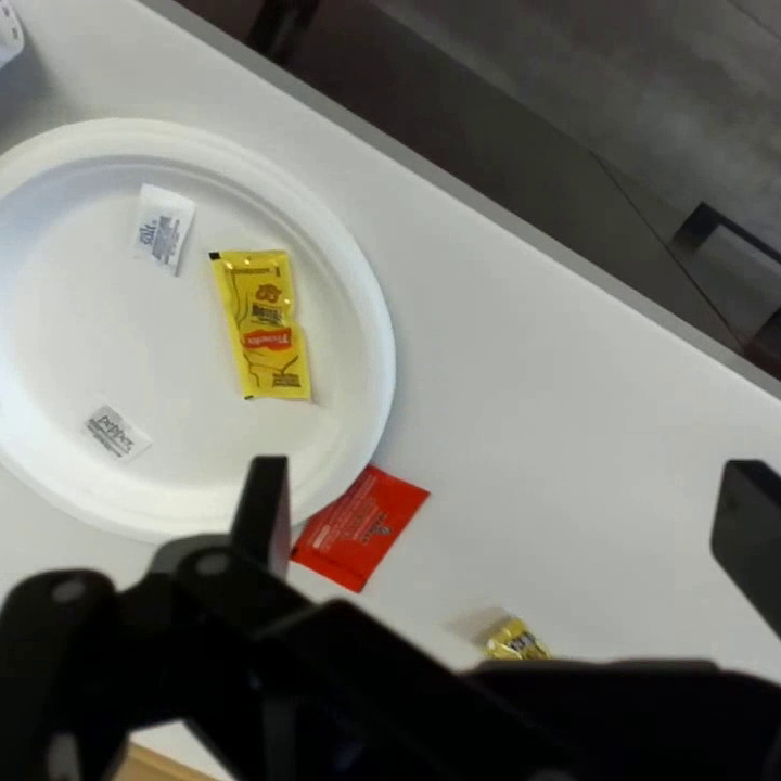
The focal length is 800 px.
Q1. Was the camera aimed too far right to have the sachet located at x=264, y=327 centred?
A1. yes

Q2. Which direction, left or right, would a camera pan that heads away from the plate located at x=41, y=327?
A2. right

